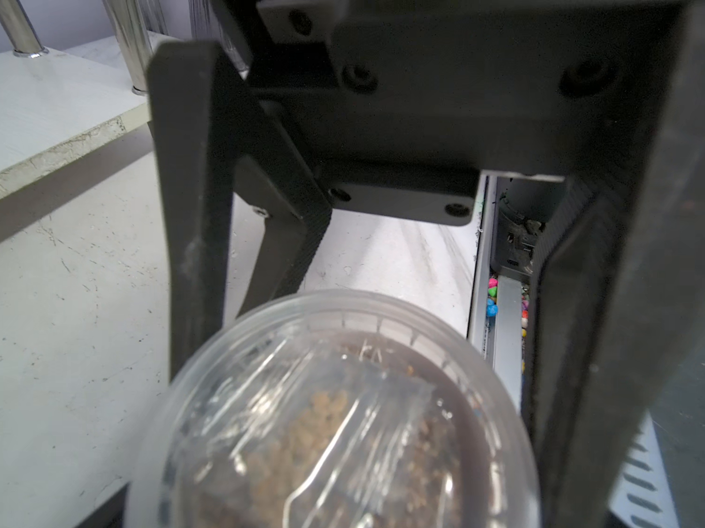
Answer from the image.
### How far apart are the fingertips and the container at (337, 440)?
Something like 4.1 cm.

